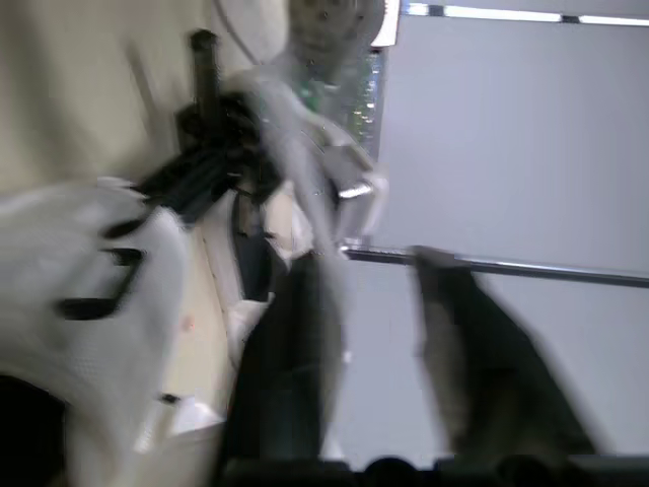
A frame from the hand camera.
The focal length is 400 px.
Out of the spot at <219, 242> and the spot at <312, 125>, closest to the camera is the spot at <312, 125>.
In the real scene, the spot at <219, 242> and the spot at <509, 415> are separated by 12.4 inches, point to point.
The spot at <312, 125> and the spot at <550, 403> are 6.8 inches apart.
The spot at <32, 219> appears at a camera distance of 5.3 inches.
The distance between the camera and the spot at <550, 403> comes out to 2.5 inches.
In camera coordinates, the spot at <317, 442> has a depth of 2.7 inches.
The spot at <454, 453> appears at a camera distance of 3.0 inches.
